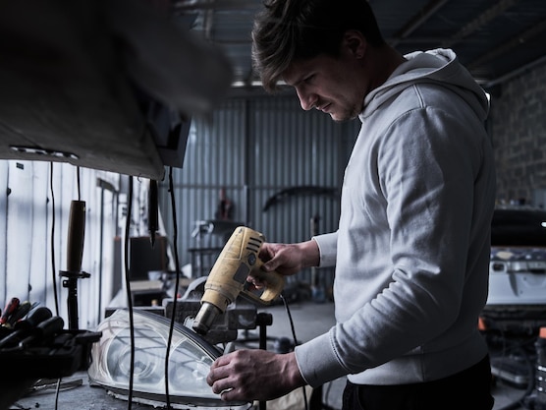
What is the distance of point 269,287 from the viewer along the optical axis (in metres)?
1.71

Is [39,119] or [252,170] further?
[252,170]

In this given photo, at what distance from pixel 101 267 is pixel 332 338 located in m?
4.00

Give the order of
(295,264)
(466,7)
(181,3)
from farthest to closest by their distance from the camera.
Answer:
1. (466,7)
2. (295,264)
3. (181,3)

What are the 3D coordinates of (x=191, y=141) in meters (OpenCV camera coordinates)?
(-1.47, -1.15, 9.60)

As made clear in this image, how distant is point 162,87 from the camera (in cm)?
47

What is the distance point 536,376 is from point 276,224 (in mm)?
6721

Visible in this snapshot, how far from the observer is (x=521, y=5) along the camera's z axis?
612 cm

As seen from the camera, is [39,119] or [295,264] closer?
[39,119]

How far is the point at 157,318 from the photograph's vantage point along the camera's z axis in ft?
4.58

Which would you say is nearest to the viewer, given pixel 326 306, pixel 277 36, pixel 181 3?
pixel 181 3

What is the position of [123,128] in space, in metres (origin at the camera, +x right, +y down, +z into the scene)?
(-0.15, -0.08, 0.52)

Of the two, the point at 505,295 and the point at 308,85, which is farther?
the point at 505,295

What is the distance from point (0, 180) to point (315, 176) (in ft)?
27.4

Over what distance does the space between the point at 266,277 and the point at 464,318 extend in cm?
70

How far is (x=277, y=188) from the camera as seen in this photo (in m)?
10.1

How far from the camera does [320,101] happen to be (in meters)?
1.27

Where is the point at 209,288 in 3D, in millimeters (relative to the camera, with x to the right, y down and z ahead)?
(-172, 227, 1443)

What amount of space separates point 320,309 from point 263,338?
6.87 m

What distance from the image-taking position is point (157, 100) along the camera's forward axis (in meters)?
0.53

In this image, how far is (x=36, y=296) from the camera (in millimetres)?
2608

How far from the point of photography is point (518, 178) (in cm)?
850

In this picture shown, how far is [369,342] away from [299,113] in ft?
31.2
